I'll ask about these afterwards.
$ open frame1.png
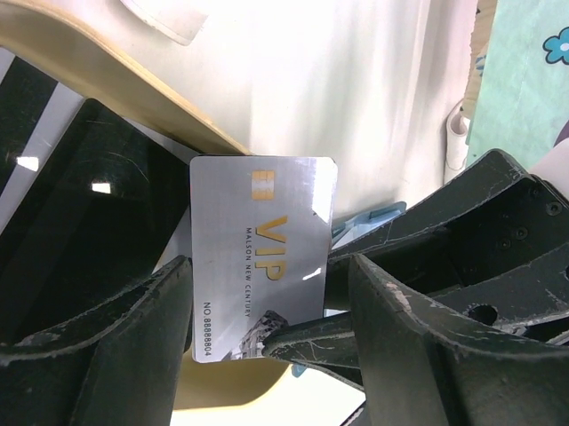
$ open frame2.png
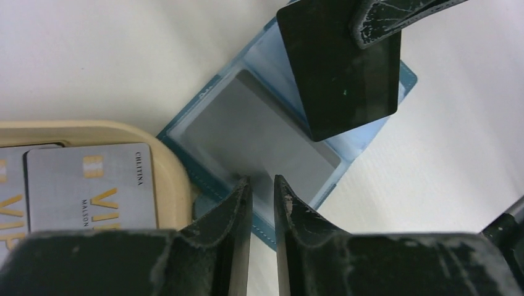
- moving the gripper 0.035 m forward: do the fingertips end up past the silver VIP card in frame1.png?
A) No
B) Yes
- B
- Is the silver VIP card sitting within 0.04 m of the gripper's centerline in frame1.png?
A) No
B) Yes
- B
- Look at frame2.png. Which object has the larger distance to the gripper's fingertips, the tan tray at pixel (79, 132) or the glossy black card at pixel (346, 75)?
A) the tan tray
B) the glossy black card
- A
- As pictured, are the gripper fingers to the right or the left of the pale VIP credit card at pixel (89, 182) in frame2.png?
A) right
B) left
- A
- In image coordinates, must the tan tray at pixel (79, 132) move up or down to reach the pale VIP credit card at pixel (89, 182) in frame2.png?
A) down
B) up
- A
